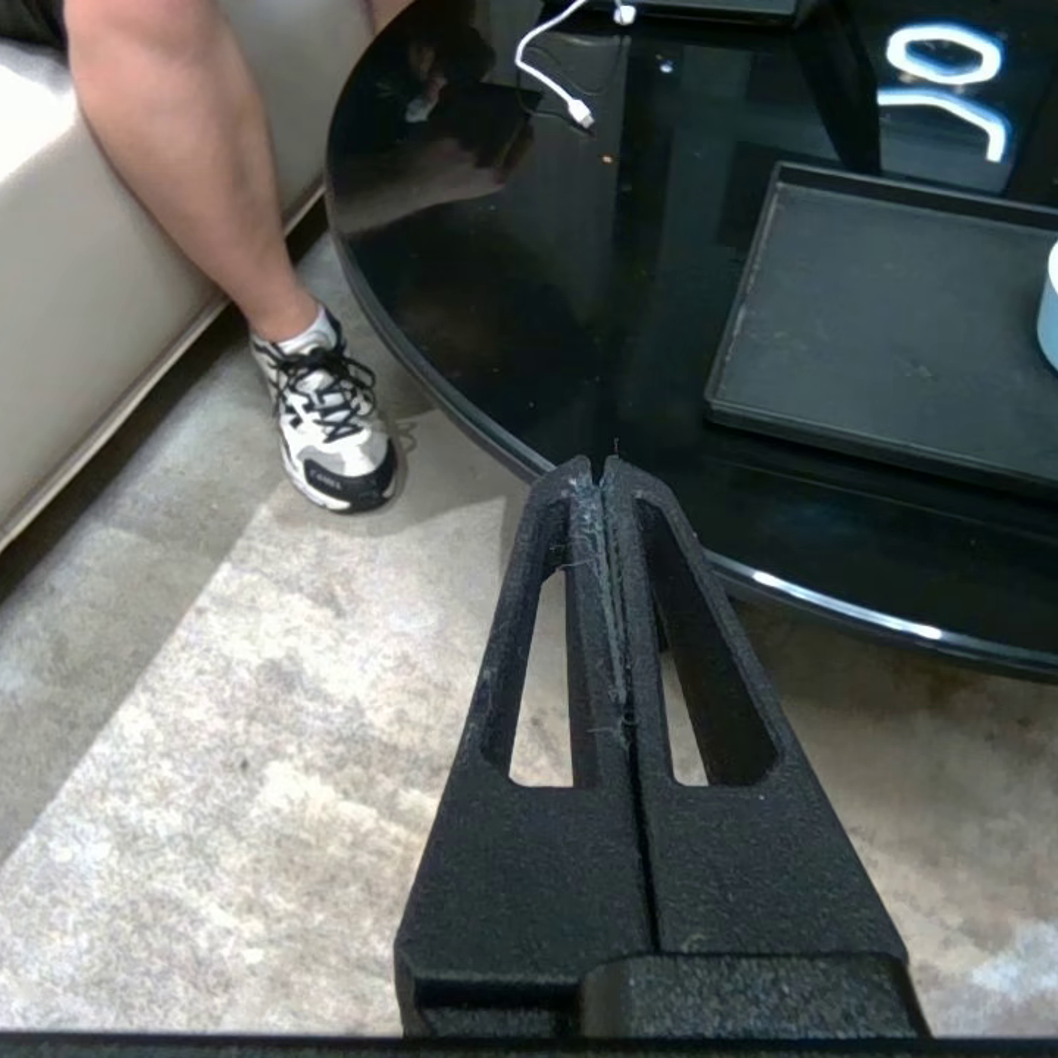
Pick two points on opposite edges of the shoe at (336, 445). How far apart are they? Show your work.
Actual size ≈ 19.1 cm
Opposite edges: (303, 336), (357, 512)
Size in pixels = √((357 − 303)² + (512 − 336)²) = 184 px
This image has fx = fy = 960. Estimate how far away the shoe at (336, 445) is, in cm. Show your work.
Distance = focal length × actual size ÷ size in pixels = 960 × 19.1 ÷ 184 = 99.7 cm
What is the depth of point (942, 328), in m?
0.547
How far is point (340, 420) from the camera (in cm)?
98.6
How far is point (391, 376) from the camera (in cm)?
118.7
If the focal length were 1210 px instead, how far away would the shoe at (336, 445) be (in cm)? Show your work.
Distance = focal length × actual size ÷ size in pixels = 1210 × 19.1 ÷ 184 = 125.6 cm
